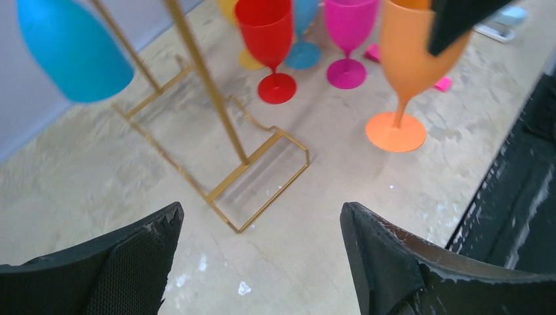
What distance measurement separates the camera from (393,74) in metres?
0.279

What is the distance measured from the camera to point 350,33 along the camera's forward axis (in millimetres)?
407

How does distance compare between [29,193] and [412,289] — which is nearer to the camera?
[412,289]

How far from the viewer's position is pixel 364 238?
12.3 centimetres

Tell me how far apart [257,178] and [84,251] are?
365 mm

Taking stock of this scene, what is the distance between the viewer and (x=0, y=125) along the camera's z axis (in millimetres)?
532

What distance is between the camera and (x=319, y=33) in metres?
0.544

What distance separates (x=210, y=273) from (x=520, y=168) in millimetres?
462

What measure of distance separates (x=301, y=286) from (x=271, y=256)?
0.056 meters

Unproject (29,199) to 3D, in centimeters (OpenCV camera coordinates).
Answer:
(-44.4, 6.8, 48.9)

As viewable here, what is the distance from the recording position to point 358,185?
42.1 cm

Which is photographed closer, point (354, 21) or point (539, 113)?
point (354, 21)

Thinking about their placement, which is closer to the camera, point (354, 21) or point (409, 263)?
point (409, 263)

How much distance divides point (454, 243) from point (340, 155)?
0.195 meters

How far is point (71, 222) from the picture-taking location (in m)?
0.456

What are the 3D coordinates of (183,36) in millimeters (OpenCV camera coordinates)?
(-79, -98, 223)

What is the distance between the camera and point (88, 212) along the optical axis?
18.15 inches

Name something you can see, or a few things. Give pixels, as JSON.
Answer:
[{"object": "magenta plastic glass", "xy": [350, 27]}, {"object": "red plastic glass", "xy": [265, 29]}]
